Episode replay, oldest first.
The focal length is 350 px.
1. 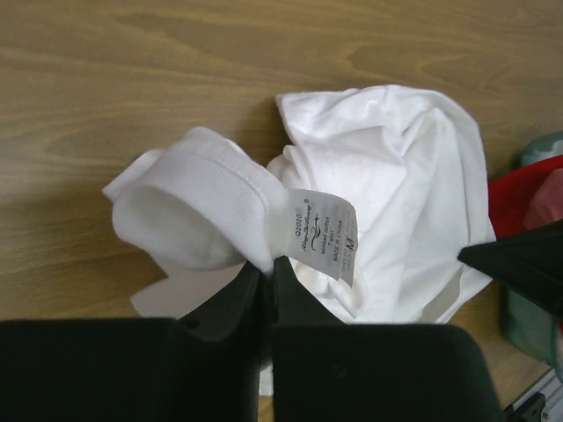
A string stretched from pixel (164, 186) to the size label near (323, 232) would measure 2.4 inches.
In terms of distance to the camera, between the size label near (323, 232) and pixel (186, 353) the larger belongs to the size label near (323, 232).
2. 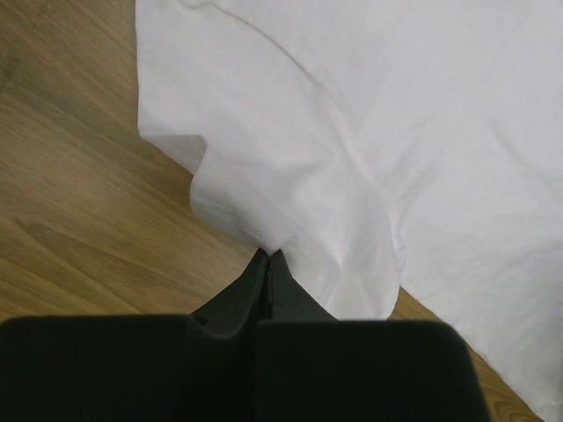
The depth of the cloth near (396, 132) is 8.9 inches.
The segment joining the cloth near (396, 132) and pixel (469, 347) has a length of 8.1 inches.
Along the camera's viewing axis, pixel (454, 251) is 10.4 inches out.
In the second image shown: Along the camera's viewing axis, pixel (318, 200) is 8.8 inches out.
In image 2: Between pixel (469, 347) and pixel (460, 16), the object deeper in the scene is pixel (469, 347).
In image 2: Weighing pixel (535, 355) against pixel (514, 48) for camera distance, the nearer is pixel (514, 48).
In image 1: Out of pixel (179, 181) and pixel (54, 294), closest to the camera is pixel (179, 181).
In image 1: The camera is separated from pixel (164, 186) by 5.0 inches.
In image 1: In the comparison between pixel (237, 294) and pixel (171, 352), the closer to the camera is pixel (171, 352).
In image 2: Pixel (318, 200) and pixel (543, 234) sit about 8.1 inches from each other.
